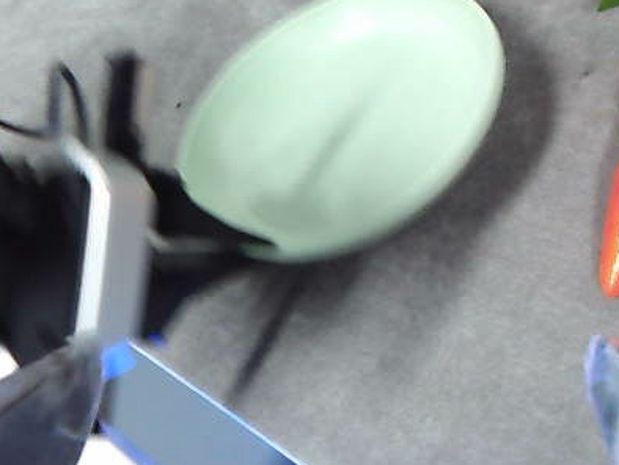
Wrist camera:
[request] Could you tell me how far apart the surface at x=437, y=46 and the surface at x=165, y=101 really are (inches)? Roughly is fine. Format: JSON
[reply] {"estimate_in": 8}
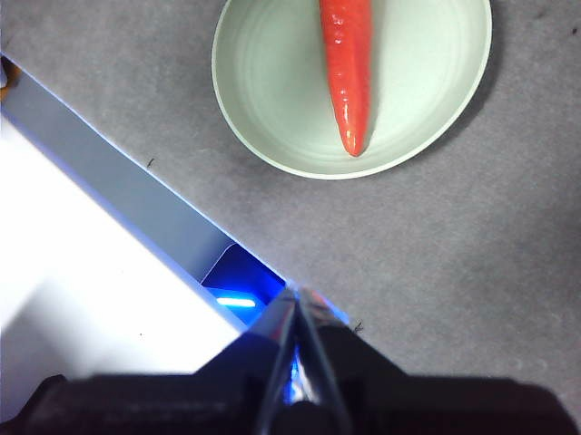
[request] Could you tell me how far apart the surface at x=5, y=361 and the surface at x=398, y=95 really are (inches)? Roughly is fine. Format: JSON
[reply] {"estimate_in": 16}
